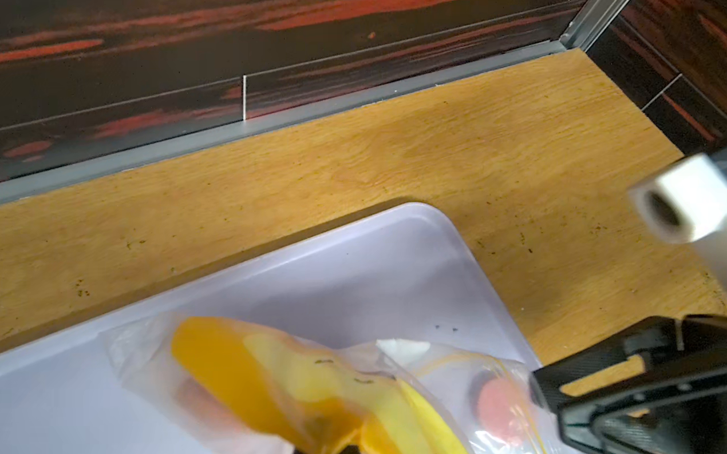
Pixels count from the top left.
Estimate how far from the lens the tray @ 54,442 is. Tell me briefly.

Depth: 0.211 metres.

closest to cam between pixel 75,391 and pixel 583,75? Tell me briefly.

Closer: pixel 75,391

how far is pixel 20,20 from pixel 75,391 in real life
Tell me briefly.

roughly 0.220 metres

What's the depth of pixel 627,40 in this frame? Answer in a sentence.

The camera is 0.568 metres from pixel 627,40.

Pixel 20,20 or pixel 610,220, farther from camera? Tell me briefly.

Pixel 610,220, I'd say.

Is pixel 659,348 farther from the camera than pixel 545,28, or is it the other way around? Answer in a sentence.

It's pixel 545,28.

